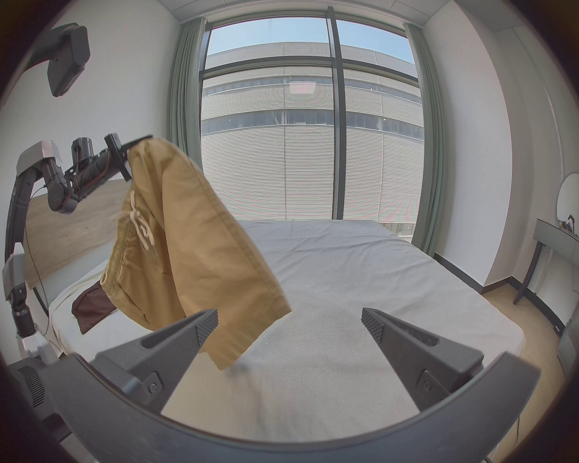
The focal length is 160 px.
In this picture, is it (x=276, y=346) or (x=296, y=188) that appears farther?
(x=296, y=188)

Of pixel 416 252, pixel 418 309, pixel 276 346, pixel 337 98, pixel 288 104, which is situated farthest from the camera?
pixel 288 104

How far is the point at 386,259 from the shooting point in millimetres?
692

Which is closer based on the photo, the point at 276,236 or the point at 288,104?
the point at 276,236

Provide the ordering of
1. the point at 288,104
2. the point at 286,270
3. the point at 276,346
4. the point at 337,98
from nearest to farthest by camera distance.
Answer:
1. the point at 276,346
2. the point at 286,270
3. the point at 337,98
4. the point at 288,104

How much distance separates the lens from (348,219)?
1476mm

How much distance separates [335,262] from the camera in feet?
2.263

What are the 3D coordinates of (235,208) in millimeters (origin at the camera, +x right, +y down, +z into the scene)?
(-550, -236, 1539)

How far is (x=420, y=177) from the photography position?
130.1 centimetres

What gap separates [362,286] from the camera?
51.6cm

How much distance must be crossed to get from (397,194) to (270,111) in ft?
4.968

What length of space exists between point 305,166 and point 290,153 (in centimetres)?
19.4

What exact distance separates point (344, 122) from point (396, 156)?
0.617m

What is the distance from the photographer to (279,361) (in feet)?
0.924

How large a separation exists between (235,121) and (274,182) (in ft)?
2.435

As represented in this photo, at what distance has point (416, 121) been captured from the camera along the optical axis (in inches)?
44.77

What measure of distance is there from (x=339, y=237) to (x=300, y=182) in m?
0.747

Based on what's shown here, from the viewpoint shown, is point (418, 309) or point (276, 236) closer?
point (418, 309)

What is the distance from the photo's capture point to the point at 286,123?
132.4 centimetres

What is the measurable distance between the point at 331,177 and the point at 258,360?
5.025ft

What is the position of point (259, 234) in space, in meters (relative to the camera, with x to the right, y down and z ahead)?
(-0.207, 0.020, 1.071)

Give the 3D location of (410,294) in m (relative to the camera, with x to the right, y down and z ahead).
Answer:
(0.423, 0.220, 0.441)

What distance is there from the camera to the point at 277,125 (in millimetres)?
1328
